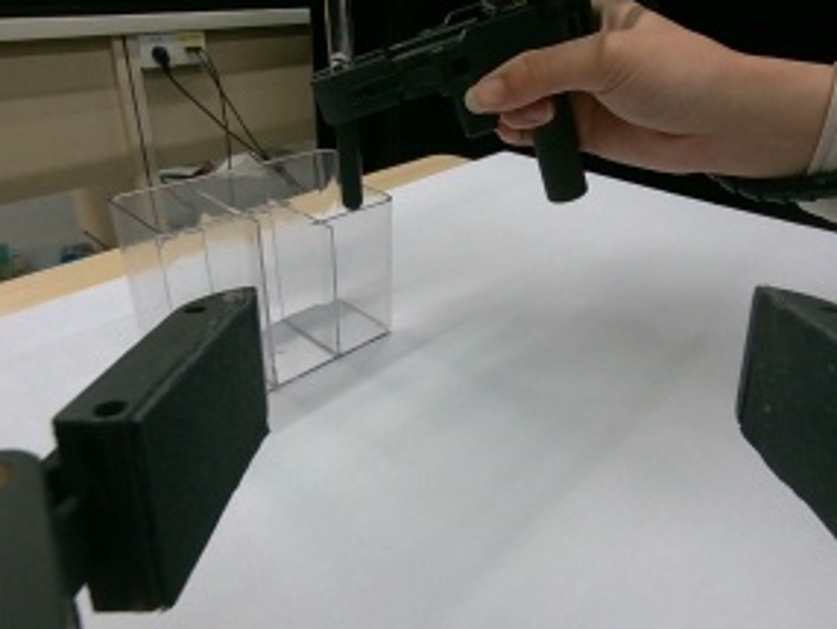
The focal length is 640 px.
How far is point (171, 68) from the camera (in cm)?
165.4
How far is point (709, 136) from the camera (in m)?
0.30
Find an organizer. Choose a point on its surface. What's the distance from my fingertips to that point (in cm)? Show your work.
Where the fingertips would meet: at (507, 319), depth ≈ 11.4 cm
Organizer: at (250, 226), depth ≈ 28.4 cm
Forward = object depth - fingertip depth = 28.4 - 11.4 = 17.0 cm
Right of the fingertips ≈ -10.1 cm
Down from the fingertips ≈ -3.0 cm
Distance = √(forward² + right² + down²) = √(17.0² + (-10.1)² + (-3.0)²) = 20.0 cm
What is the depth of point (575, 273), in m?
0.47
